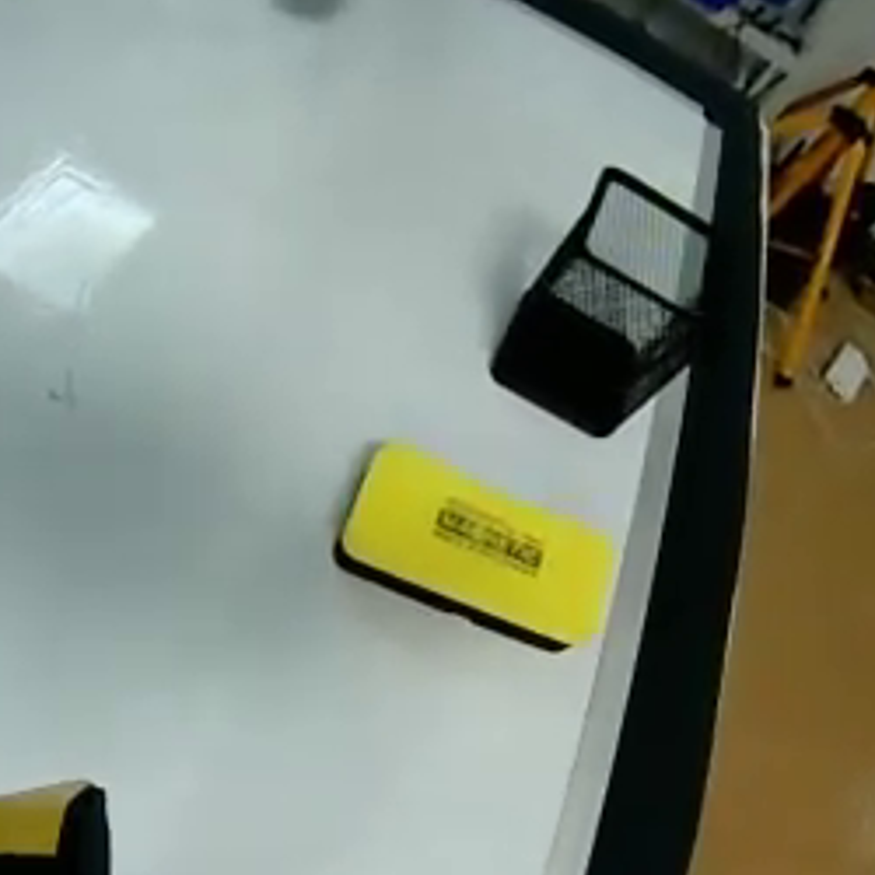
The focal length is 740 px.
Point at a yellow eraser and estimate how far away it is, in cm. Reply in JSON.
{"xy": [442, 537], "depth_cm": 28.8}
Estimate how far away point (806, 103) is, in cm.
191.1
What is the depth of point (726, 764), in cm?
125.3
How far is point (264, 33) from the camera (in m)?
0.419
